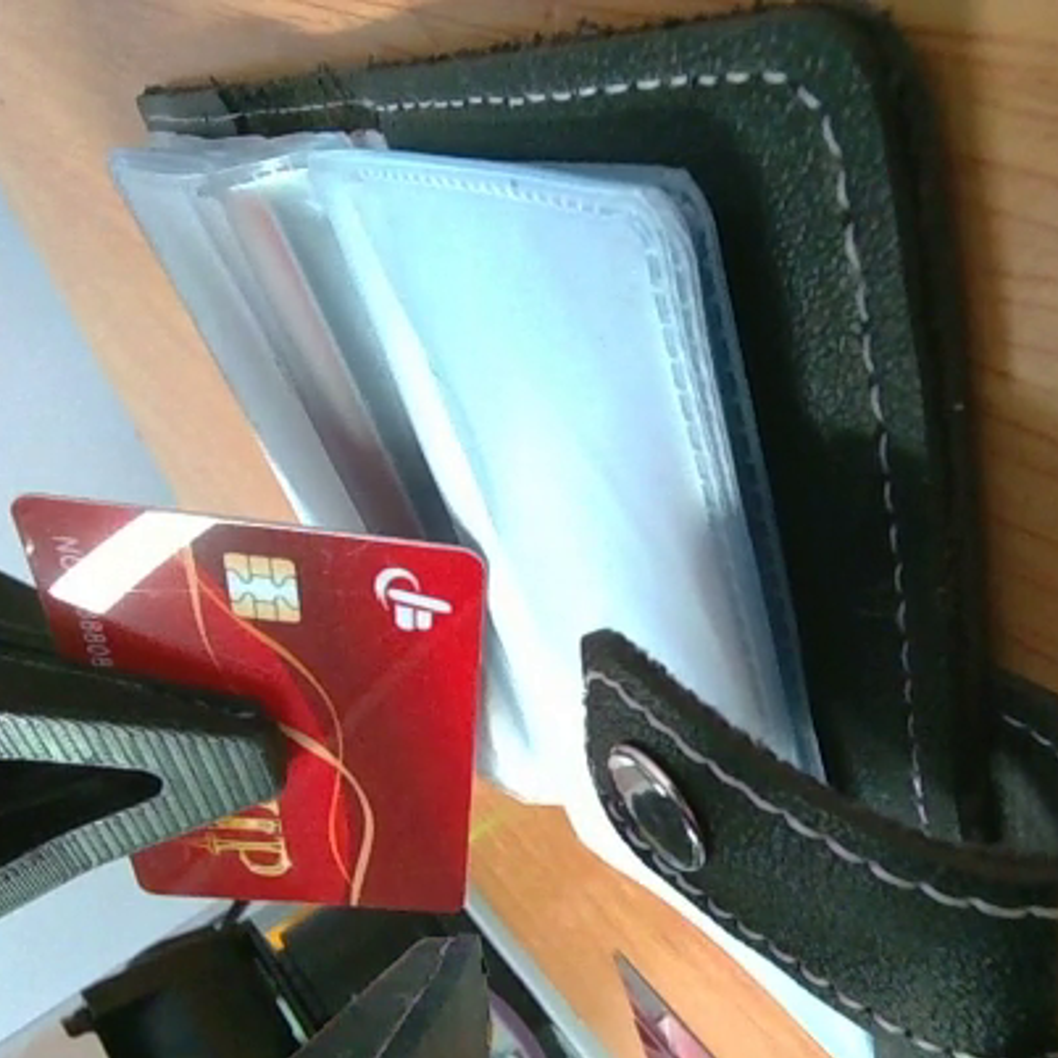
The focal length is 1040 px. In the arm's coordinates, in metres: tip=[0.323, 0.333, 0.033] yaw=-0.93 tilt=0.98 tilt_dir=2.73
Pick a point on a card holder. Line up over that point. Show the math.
Card holder: at (925, 888)
Where the gripper would land: (851, 860)
Offset right in the image: about 0.017 m
Offset up in the image: about 0.042 m, ignoring height (the point only appears below the landing spot because of the viewpoint)
Image right, in the arm's axes = (cos(yaw), sin(yaw)) = (cos(-0.93), sin(-0.93)) = (0.598, -0.802)
Image up, in the arm's axes = (-sin(yaw), cos(yaw)) = (0.802, 0.598)
Move = offset right * image right + offset up * image up = 0.017 * (0.598, -0.802) + 0.042 * (0.802, 0.598) = (0.044, 0.011) m
Goal = tip + move = (0.323, 0.333) + (0.044, 0.011) = (0.367, 0.344) m
Length of the move = sqrt(0.044^2 + 0.011^2) = 0.045 m
Lined up before moving (within 0.02 m)? 0.045 >= 0.02, so no
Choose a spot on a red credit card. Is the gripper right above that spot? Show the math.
Red credit card: at (351, 632)
Where the gripper would land: (851, 860)
Offset right in the image: about -0.063 m
Offset up in the image: about -0.006 m, ignoring height (the point only appears above the landing spot because of the viewpoint)
Image right, in the arm's axes = (cos(yaw), sin(yaw)) = (cos(-0.93), sin(-0.93)) = (0.598, -0.802)
Image up, in the arm's axes = (-sin(yaw), cos(yaw)) = (0.802, 0.598)
Move = offset right * image right + offset up * image up = -0.063 * (0.598, -0.802) + (-0.006) * (0.802, 0.598) = (-0.042, 0.047) m
Goal = tip + move = (0.323, 0.333) + (-0.042, 0.047) = (0.281, 0.380) m
Length of the move = sqrt((-0.042)^2 + 0.047^2) = 0.063 m
Lined up (within 0.02 m)? 0.063 >= 0.02, so no
